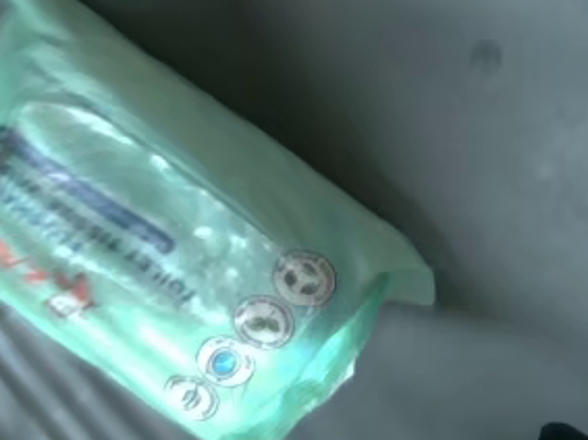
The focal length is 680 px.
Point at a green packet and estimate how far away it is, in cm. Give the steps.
Pixel: (142, 289)
Edge pixels: (53, 338), (216, 100)
Size in the image = √((216 − 53)² + (338 − 100)²) = 288 px
True size ≈ 7.2 cm
Depth = focal length × true size ÷ size in the image = 680 × 7.2 ÷ 288 = 17.0 cm
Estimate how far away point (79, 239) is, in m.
0.16
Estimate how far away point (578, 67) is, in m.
0.15
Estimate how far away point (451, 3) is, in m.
0.15
